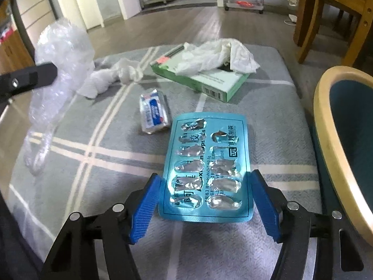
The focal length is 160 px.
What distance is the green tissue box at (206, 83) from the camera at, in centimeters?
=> about 18.4 cm
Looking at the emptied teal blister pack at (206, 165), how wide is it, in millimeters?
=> about 68 mm
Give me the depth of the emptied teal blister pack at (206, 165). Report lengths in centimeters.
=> about 12.3 cm
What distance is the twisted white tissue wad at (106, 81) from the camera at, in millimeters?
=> about 211 mm
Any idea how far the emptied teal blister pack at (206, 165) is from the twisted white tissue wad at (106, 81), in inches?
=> about 8.3 in
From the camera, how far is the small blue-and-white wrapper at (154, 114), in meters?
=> about 0.168 m
